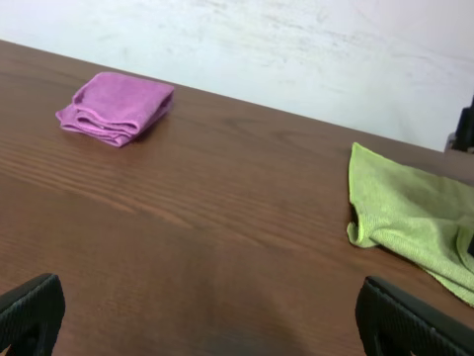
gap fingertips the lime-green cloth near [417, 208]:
44.9 centimetres
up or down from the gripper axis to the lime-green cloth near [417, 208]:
down
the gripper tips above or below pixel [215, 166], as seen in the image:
below
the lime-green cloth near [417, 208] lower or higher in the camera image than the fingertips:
higher
